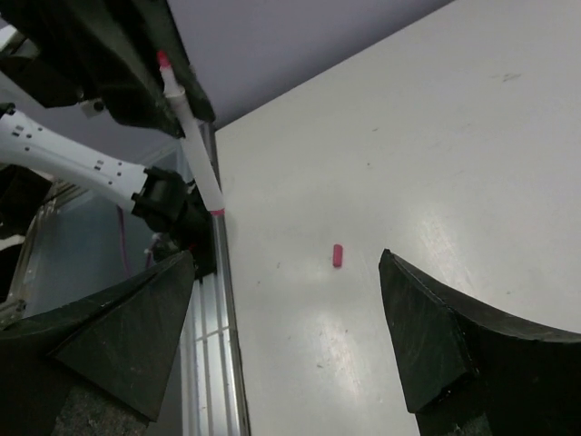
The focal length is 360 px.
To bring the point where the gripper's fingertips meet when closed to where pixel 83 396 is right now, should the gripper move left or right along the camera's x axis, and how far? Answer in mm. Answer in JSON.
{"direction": "left", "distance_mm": 40}

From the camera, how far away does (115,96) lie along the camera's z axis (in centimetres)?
21.7

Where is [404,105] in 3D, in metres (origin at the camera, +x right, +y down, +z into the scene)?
(0.184, -0.190, 0.612)

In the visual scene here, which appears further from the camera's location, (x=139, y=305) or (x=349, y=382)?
(x=349, y=382)

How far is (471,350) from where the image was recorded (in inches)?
2.75

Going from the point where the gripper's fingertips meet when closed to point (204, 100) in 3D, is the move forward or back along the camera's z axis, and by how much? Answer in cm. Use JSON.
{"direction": "forward", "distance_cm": 3.3}

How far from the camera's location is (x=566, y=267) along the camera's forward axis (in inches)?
15.46

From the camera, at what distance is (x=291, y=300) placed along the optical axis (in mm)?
517

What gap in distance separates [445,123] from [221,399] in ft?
1.717

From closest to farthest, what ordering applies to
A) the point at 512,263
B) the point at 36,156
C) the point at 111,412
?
1. the point at 111,412
2. the point at 512,263
3. the point at 36,156

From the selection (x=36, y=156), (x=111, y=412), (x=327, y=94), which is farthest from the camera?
(x=327, y=94)

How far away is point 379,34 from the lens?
756mm

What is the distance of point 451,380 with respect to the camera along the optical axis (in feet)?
0.260

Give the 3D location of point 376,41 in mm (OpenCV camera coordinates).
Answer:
(171, -378, 766)

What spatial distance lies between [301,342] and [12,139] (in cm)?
46.5

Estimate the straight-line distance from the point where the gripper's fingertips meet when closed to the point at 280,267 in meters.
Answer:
0.411

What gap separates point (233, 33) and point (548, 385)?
761 millimetres

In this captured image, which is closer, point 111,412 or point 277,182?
point 111,412

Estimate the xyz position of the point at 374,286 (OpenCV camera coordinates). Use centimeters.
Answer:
(10.3, 9.4, 47.5)

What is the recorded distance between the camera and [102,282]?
71.5cm

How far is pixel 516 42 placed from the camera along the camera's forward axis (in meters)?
0.577

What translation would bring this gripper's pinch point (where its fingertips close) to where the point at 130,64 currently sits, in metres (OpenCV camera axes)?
(-0.080, -0.095, 0.030)

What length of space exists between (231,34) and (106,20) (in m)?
0.571

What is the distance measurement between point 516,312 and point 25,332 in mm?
446

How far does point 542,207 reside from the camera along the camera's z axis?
1.427 ft

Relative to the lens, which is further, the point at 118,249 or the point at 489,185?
the point at 118,249

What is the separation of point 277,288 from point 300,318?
6.3 cm
